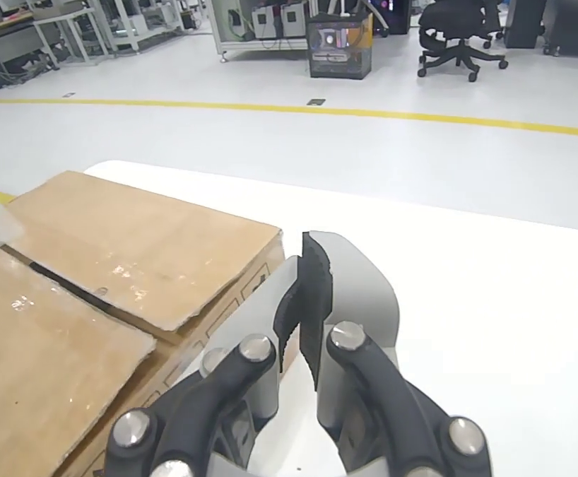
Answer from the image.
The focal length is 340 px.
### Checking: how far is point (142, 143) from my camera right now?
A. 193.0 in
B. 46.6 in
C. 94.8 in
C

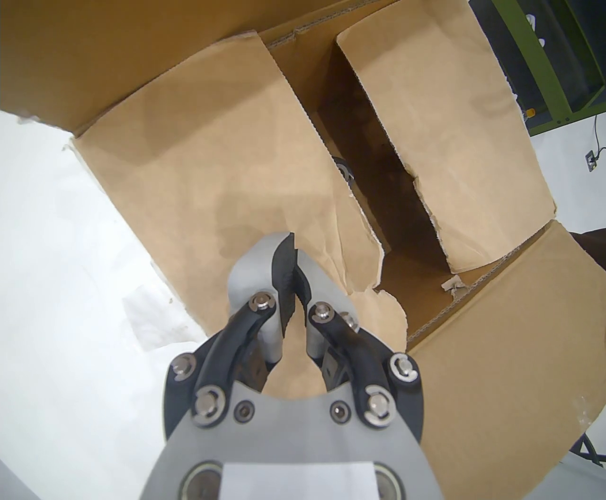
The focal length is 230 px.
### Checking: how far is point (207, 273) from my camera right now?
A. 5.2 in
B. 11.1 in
A

